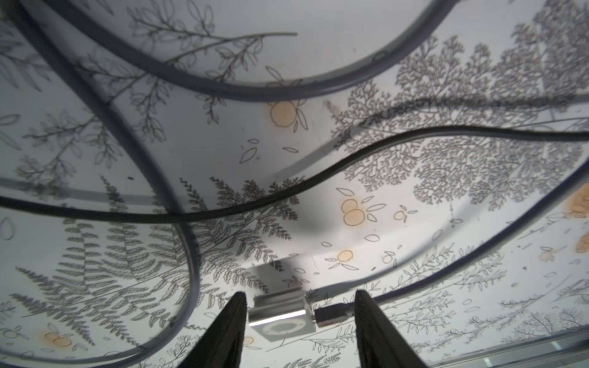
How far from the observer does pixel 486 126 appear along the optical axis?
0.307ft

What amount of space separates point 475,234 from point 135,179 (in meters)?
0.178

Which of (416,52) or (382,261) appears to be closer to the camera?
(416,52)

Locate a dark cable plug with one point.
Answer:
(333, 315)

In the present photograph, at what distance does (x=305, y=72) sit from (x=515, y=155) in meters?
0.110

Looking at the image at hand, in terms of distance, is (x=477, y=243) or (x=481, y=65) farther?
(x=477, y=243)

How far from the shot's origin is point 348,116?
0.085 m

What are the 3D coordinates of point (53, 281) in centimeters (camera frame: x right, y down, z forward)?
(-12.2, 4.6, 10.3)

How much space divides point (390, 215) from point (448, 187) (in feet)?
0.103

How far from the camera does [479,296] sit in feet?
0.484

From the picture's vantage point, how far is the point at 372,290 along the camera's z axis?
0.132 meters

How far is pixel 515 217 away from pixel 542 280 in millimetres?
73

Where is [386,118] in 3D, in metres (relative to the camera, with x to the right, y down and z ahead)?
(0.037, -0.025, 0.087)

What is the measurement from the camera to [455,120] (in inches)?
3.58

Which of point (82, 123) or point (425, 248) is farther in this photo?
point (425, 248)

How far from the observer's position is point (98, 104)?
0.073m

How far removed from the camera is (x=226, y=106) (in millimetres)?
79

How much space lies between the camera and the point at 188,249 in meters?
0.102
